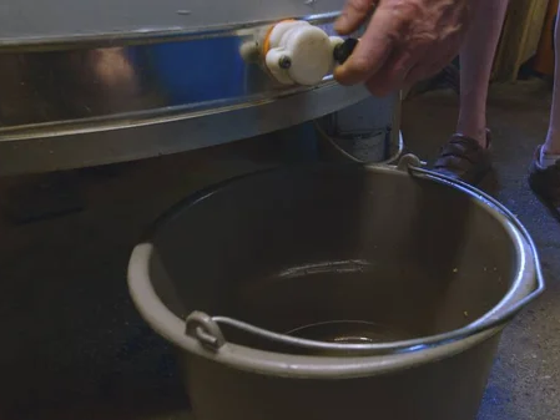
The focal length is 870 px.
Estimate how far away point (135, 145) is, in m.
0.800
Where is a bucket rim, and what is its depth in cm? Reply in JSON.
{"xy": [346, 362], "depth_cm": 67.5}
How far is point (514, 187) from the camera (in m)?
1.520
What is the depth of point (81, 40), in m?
0.735
